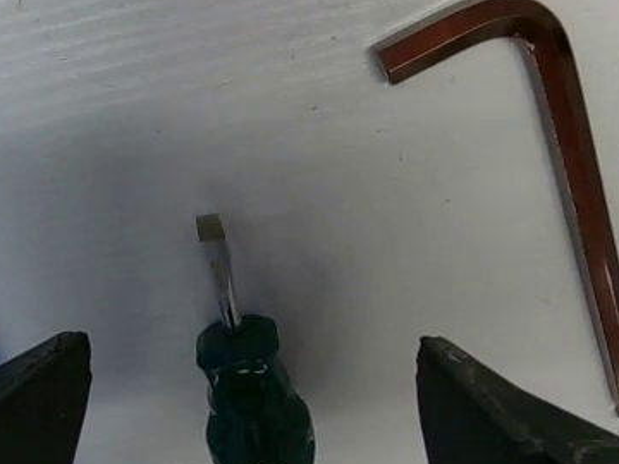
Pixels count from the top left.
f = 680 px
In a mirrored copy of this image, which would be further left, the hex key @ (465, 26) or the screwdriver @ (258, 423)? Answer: The hex key.
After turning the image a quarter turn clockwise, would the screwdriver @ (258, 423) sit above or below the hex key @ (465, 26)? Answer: Above.
